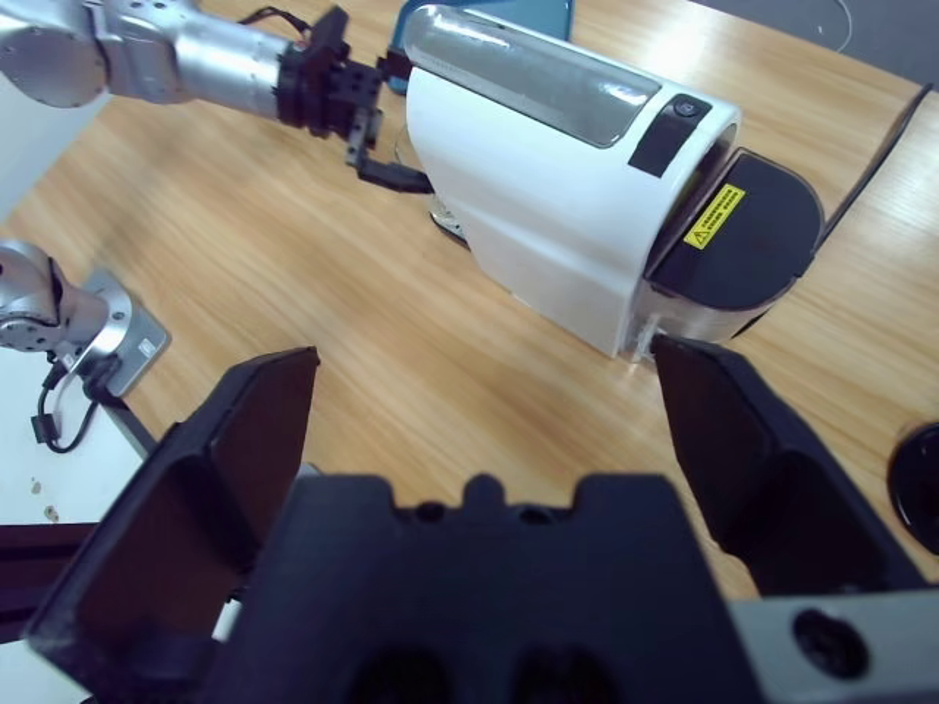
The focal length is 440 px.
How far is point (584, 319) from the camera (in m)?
0.377
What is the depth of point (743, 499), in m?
0.080
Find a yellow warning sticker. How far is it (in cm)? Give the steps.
Position in the image: (728, 197)
Edge pixels: (692, 245), (735, 188)
Size in pixels = sqrt((735 - 692)^2 + (245 - 188)^2) = 71 px
Actual size: about 4.5 cm
Distance from the camera = focal length * actual size / size in pixels = 440 * 4.5 / 71 = 27.9 cm
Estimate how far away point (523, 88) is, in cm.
25.1
